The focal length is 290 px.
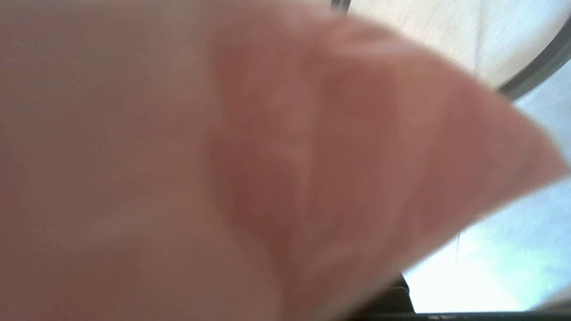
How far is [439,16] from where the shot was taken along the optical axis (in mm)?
301

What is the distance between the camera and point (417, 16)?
302 mm

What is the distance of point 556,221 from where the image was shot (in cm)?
51.1

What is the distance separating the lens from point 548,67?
32.7 centimetres

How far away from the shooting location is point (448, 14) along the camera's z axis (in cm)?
29.9

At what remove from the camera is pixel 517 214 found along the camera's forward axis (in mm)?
511

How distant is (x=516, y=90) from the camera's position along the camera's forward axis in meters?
0.350

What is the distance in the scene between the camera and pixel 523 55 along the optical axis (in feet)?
1.064

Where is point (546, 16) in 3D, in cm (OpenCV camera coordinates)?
(27.0, -15.1, 29.6)

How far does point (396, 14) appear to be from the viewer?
0.301 m
